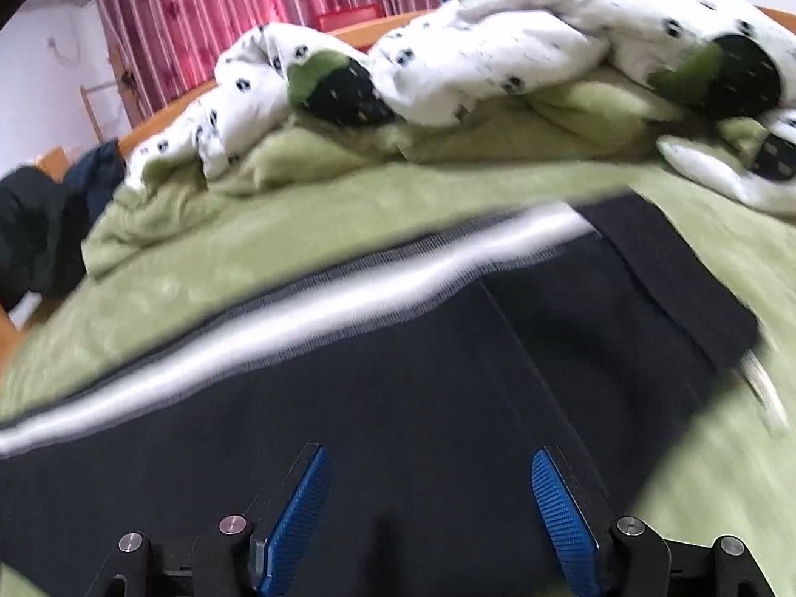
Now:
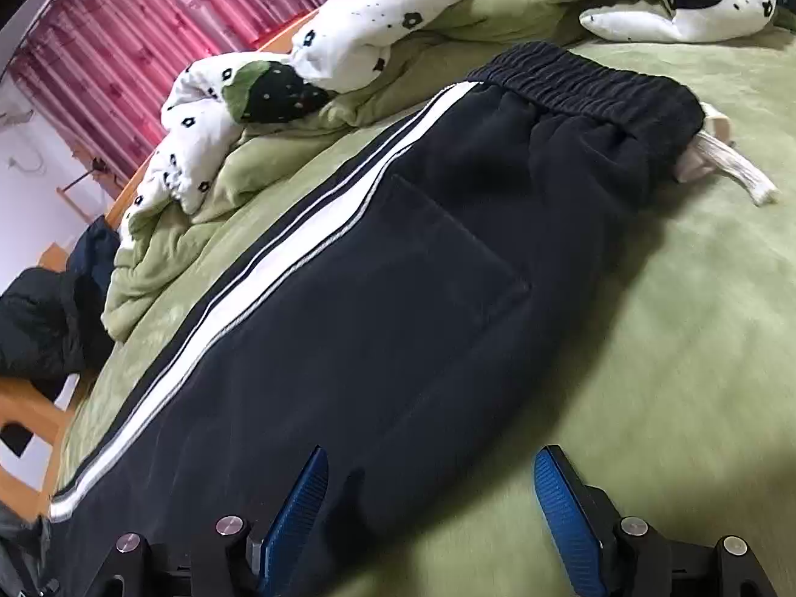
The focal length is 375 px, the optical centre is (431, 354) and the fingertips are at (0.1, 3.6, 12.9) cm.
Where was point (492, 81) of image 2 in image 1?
[605, 234]
